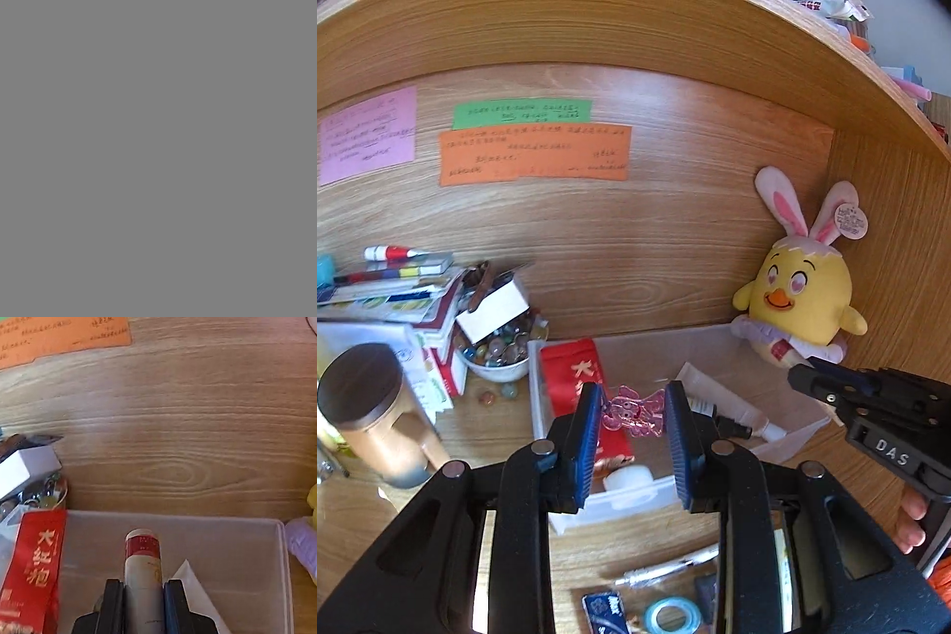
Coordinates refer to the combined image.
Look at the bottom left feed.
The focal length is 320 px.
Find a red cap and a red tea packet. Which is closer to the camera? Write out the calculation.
Red cap: at (143, 544), depth ≈ 13.3 cm
Red tea packet: at (32, 578), depth ≈ 27.2 cm
Depths: 13.3 < 27.2
Closer: red cap
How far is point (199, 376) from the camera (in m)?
0.295
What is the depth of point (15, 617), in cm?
24.7
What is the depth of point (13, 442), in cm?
35.0
